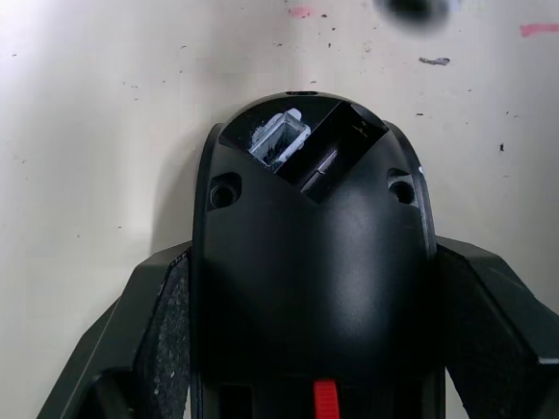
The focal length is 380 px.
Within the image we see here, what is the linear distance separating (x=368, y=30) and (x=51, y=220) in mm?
118

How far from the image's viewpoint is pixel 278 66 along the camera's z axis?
0.13 m

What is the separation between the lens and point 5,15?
130mm

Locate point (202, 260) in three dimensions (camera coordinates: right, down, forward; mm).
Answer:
(-17, 11, 82)

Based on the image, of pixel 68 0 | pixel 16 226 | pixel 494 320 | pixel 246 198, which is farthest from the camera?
pixel 68 0

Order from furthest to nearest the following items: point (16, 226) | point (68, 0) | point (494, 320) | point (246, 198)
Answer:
point (68, 0) > point (16, 226) > point (246, 198) > point (494, 320)

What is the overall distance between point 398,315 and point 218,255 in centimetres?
4.0

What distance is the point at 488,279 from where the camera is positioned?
6.8cm

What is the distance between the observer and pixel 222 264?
0.08 meters

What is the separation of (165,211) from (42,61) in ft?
0.23

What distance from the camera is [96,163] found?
113 mm

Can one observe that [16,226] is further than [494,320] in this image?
Yes

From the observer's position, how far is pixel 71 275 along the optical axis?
0.10 m

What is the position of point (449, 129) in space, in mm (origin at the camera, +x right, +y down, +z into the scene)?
(53, -25, 119)

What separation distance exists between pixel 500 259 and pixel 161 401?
2.62 inches

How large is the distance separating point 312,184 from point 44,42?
0.356 ft

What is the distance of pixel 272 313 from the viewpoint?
0.08 m

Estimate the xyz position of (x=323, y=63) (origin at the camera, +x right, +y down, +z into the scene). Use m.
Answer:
(0.015, -0.048, 0.126)

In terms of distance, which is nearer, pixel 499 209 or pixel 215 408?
pixel 215 408

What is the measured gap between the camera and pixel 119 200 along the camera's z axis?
0.358ft

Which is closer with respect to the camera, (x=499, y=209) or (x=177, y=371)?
(x=177, y=371)

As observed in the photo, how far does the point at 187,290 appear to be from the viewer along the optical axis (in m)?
0.08

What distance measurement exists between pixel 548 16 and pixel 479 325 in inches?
4.91
